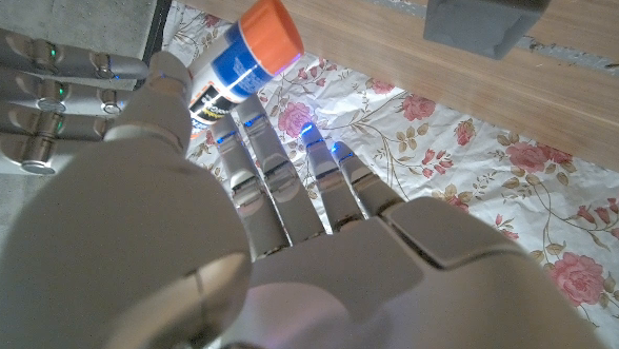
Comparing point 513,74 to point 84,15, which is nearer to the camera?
point 513,74

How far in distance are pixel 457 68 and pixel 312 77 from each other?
12.43 inches

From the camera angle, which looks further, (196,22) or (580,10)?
(196,22)

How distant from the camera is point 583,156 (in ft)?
1.319

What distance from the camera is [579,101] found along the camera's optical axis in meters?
0.269

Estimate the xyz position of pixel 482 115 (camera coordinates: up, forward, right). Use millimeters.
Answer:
(97, 433, 311)

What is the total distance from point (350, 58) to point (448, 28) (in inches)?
12.94

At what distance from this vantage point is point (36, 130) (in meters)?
0.131

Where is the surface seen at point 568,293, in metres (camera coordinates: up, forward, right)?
(-0.181, 0.392, 0.428)

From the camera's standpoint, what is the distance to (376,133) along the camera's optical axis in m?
0.512

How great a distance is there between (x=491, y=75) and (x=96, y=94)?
399mm

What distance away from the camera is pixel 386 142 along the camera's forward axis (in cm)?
50.2

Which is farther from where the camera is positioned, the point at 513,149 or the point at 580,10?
the point at 513,149

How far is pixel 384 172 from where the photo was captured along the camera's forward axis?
19.57 inches

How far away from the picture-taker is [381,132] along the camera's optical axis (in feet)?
1.666

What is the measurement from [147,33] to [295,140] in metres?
0.595

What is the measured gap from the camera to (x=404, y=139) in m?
0.491
